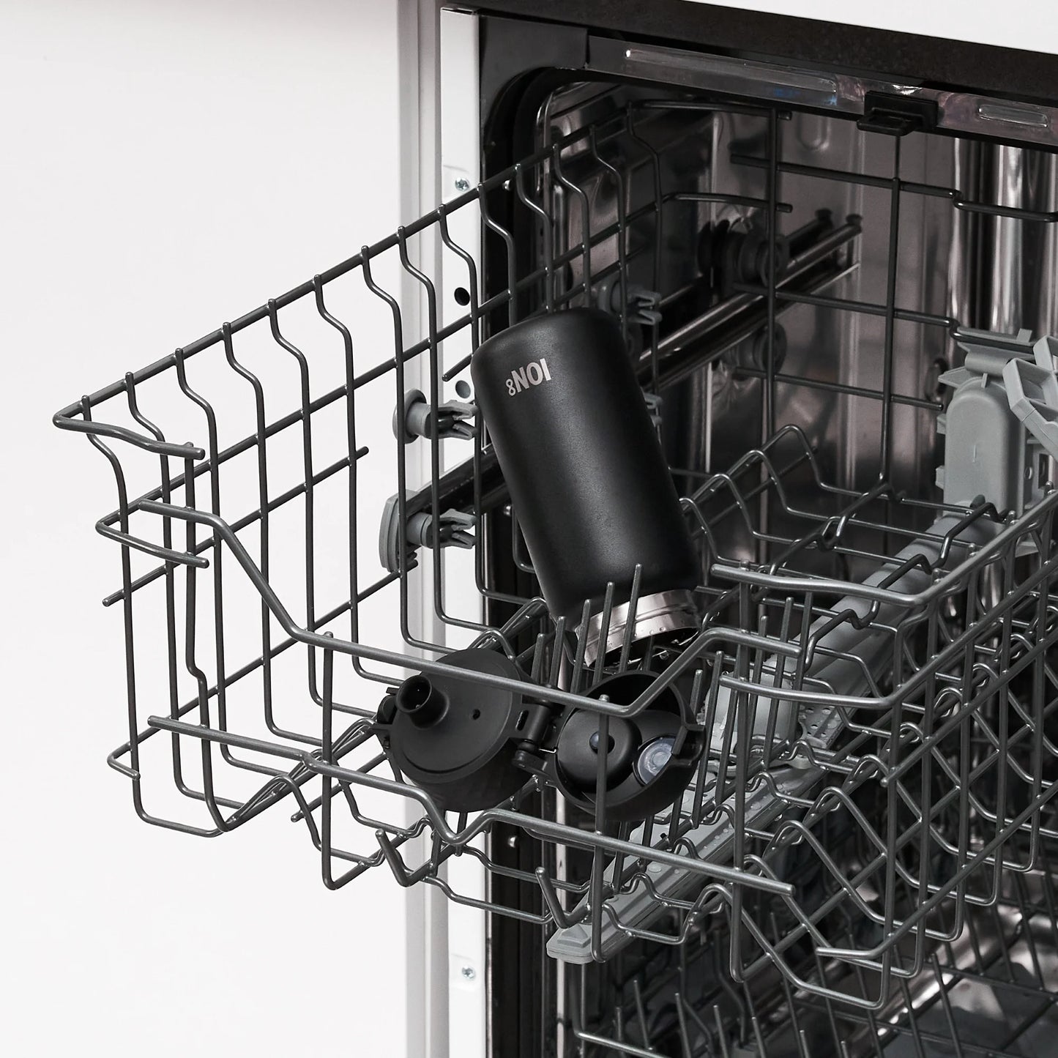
Query: Width of the black water bottle seen at (585, 474) greater than 0.05 meters?
(a) Yes
(b) No
Result: a
Query: What's the straight distance from the gray plastic clip seen at (420, 532) over to the black water bottle seen at (585, 474)?
(a) 0.2 meters
(b) 1.6 meters
(c) 0.4 meters
(d) 0.8 meters
Result: a
Query: the depth at the gray plastic clip seen at (420, 532)?
(a) 2.1 meters
(b) 1.4 meters
Result: b
Query: would the gray plastic clip seen at (420, 532) be more than 0.06 meters across
(a) Yes
(b) No
Result: b
